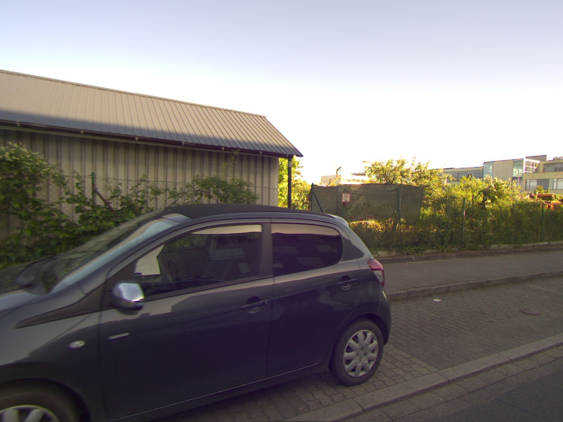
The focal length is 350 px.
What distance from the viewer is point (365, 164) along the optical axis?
12.0 metres

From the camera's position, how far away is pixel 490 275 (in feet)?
21.7

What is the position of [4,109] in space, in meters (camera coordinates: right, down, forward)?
(-4.09, -1.44, 5.39)

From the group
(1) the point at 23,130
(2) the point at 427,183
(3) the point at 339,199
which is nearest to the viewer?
(1) the point at 23,130

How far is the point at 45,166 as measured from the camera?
5584mm

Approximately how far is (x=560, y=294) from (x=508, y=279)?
3.11ft

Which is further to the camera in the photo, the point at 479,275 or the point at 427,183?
the point at 427,183

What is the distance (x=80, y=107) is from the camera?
6378 mm

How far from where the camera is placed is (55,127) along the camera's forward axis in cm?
545

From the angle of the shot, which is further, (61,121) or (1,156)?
(61,121)

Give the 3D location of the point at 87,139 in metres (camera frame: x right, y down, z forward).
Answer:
(-3.28, -1.16, 6.10)

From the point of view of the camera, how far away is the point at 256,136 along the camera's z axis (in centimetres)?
759

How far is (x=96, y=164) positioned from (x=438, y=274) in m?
6.56

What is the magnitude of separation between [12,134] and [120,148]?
1.48 meters

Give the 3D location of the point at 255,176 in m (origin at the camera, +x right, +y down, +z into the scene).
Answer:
(-0.55, -0.72, 7.49)

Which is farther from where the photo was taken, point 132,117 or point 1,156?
point 132,117

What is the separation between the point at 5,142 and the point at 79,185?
113 cm

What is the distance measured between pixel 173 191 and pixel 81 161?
1661 mm

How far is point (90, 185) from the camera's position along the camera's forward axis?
19.3ft

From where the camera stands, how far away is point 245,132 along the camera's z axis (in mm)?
7511

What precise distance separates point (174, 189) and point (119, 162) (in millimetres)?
1153

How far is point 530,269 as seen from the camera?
293 inches

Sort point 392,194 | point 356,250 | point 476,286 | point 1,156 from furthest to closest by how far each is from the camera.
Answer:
point 392,194
point 476,286
point 1,156
point 356,250
